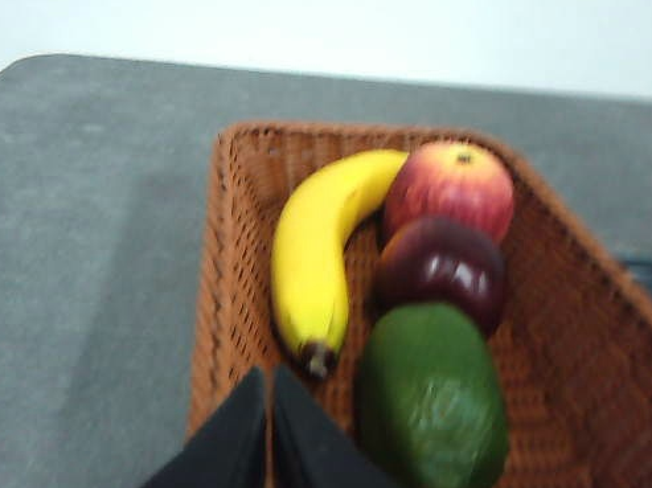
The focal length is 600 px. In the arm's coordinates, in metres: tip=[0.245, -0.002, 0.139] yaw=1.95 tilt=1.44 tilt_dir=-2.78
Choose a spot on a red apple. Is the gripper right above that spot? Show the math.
Red apple: at (450, 185)
Going straight down, the gripper lands: below the image
Offset right in the image ≈ 0.099 m
Offset up in the image ≈ 0.200 m
Image right, in the arm's axes = (cos(yaw), sin(yaw)) = (cos(1.95), sin(1.95)) = (-0.370, 0.929)
Image up, in the arm's axes = (-sin(yaw), cos(yaw)) = (-0.929, -0.370)
Move = offset right * image right + offset up * image up = 0.099 * (-0.370, 0.929) + 0.200 * (-0.929, -0.370) = (-0.222, 0.018) m
New position = tip + move = (0.245, -0.002) + (-0.222, 0.018) = (0.023, 0.016) m
Length of the move = sqrt((-0.222)^2 + 0.018^2) = 0.223 m
Lined up (within 0.02 m)? 0.223 >= 0.02, so no
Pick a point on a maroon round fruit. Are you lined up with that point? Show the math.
Maroon round fruit: at (445, 269)
Going straight down, the gripper lands: below the image
Offset right in the image ≈ 0.083 m
Offset up in the image ≈ 0.139 m
Image right, in the arm's axes = (cos(yaw), sin(yaw)) = (cos(1.95), sin(1.95)) = (-0.370, 0.929)
Image up, in the arm's axes = (-sin(yaw), cos(yaw)) = (-0.929, -0.370)
Move = offset right * image right + offset up * image up = 0.083 * (-0.370, 0.929) + 0.139 * (-0.929, -0.370) = (-0.160, 0.026) m
New position = tip + move = (0.245, -0.002) + (-0.160, 0.026) = (0.085, 0.024) m
Length of the move = sqrt((-0.160)^2 + 0.026^2) = 0.162 m
Lined up (within 0.02 m)? 0.162 >= 0.02, so no
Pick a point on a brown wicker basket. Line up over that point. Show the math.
Brown wicker basket: at (590, 332)
Going straight down, the gripper lands: below the image
Offset right in the image ≈ 0.149 m
Offset up in the image ≈ 0.123 m
Image right, in the arm's axes = (cos(yaw), sin(yaw)) = (cos(1.95), sin(1.95)) = (-0.370, 0.929)
Image up, in the arm's axes = (-sin(yaw), cos(yaw)) = (-0.929, -0.370)
Move = offset right * image right + offset up * image up = 0.149 * (-0.370, 0.929) + 0.123 * (-0.929, -0.370) = (-0.169, 0.093) m
New position = tip + move = (0.245, -0.002) + (-0.169, 0.093) = (0.076, 0.091) m
Length of the move = sqrt((-0.169)^2 + 0.093^2) = 0.193 m
Lined up before moving (within 0.02 m)? 0.193 >= 0.02, so no
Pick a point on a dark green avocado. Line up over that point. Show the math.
Dark green avocado: at (431, 401)
Going straight down, the gripper lands: below the image
Offset right in the image ≈ 0.061 m
Offset up in the image ≈ 0.064 m
Image right, in the arm's axes = (cos(yaw), sin(yaw)) = (cos(1.95), sin(1.95)) = (-0.370, 0.929)
Image up, in the arm's axes = (-sin(yaw), cos(yaw)) = (-0.929, -0.370)
Move = offset right * image right + offset up * image up = 0.061 * (-0.370, 0.929) + 0.064 * (-0.929, -0.370) = (-0.082, 0.033) m
New position = tip + move = (0.245, -0.002) + (-0.082, 0.033) = (0.163, 0.031) m
Length of the move = sqrt((-0.082)^2 + 0.033^2) = 0.088 m
Lined up before moving (within 0.02 m)? 0.088 >= 0.02, so no
